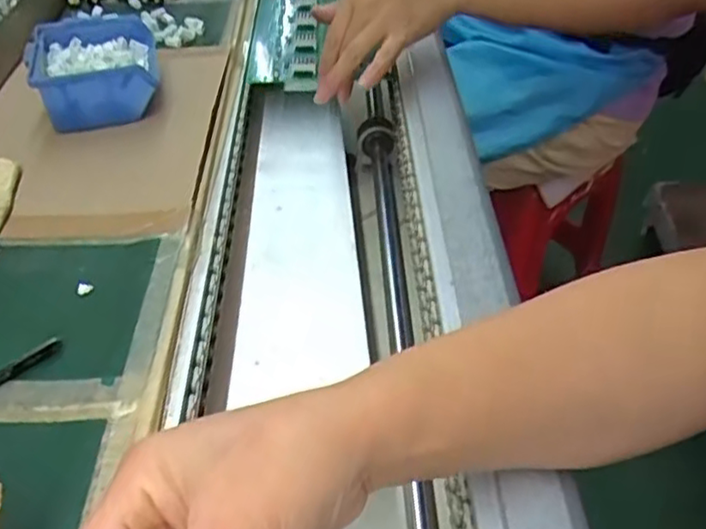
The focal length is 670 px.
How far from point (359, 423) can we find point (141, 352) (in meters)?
0.161

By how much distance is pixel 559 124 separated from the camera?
2.910 ft

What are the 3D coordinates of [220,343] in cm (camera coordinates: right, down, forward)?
(-8.5, 5.0, 42.3)

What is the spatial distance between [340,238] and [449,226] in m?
0.110

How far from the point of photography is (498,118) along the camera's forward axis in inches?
34.74

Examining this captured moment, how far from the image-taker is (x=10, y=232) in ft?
1.444

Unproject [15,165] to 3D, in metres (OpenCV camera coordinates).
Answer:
(-0.247, -0.072, 0.487)

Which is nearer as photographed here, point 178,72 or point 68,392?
point 68,392

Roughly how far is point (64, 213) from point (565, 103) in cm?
65.0

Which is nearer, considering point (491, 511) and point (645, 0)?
point (491, 511)

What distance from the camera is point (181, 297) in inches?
15.46

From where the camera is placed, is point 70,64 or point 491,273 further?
point 70,64

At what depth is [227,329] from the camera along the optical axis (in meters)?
0.437

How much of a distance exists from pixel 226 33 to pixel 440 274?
0.411m

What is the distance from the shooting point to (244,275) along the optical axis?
50.8 cm

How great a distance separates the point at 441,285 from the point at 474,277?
2.2 centimetres

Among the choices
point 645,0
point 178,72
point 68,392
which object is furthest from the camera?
point 645,0

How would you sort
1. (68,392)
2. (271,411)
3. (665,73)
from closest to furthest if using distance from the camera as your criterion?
(271,411), (68,392), (665,73)

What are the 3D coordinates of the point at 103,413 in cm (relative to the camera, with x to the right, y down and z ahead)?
(-12.3, 7.4, 32.6)

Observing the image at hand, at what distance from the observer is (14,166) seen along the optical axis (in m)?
0.488

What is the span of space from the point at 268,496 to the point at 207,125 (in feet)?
1.244

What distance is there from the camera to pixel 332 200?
0.562 m

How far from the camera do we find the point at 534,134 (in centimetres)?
89.6
